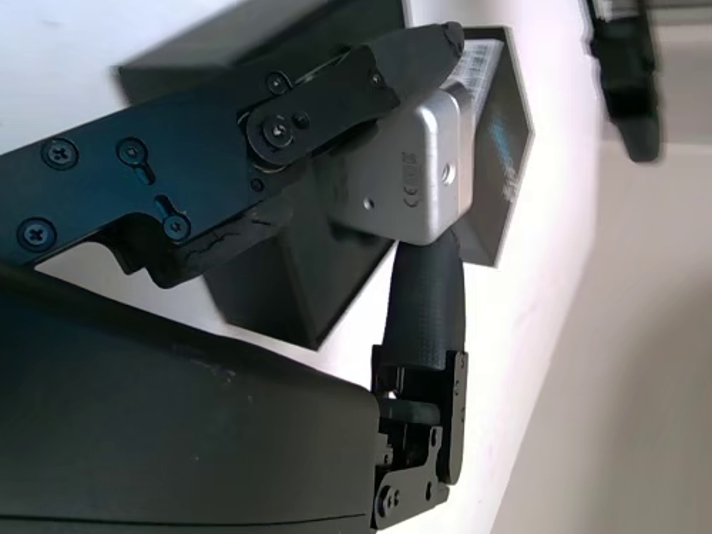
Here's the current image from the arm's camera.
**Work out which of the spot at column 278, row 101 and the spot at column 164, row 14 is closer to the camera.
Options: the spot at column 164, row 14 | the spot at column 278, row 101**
the spot at column 278, row 101

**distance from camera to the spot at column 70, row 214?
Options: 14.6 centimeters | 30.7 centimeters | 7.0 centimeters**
7.0 centimeters

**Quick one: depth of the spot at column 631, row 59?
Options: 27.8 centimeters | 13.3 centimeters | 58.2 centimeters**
27.8 centimeters

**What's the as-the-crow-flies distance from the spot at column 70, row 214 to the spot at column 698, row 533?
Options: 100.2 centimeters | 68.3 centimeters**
68.3 centimeters

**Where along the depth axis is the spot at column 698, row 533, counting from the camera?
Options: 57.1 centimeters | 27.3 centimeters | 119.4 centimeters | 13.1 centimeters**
57.1 centimeters

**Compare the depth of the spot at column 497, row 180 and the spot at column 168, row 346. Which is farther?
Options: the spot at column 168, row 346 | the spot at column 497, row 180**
the spot at column 497, row 180

